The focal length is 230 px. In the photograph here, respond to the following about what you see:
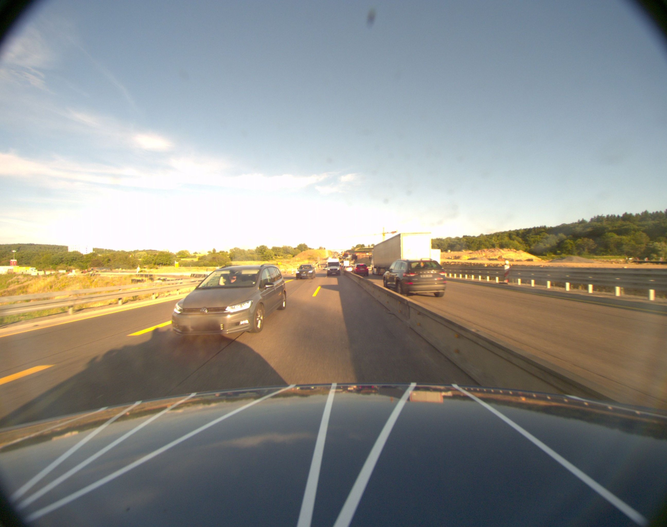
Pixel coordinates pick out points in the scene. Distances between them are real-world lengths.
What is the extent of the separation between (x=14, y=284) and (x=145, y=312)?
103 meters

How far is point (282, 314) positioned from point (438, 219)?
14698 millimetres

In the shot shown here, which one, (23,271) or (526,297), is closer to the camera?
(526,297)

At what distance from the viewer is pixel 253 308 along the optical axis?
210 inches

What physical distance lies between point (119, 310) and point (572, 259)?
5203 cm

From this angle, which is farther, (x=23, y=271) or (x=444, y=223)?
(x=23, y=271)

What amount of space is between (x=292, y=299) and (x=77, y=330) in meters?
7.22

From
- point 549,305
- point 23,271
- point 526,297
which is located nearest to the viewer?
point 549,305

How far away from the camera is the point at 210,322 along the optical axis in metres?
4.71

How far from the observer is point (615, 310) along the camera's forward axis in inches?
280

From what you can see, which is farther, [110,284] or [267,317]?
[110,284]

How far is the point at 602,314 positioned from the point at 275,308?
9372 mm

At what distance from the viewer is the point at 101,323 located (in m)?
7.92

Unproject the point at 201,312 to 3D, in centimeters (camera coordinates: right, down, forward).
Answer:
(-272, 95, 478)

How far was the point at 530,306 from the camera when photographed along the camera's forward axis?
7964mm

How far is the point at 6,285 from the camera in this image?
226ft

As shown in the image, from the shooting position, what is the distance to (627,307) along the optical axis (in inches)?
295

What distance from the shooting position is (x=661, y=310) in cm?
698

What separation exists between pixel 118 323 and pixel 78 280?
81.6 meters

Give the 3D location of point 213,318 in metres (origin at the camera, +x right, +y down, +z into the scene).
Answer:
(-2.40, 1.05, 4.65)

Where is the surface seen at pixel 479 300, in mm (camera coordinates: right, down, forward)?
(5815, 1395, 9412)

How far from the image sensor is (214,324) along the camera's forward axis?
4.68 metres

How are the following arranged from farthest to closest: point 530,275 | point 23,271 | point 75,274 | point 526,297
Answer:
point 23,271, point 75,274, point 530,275, point 526,297
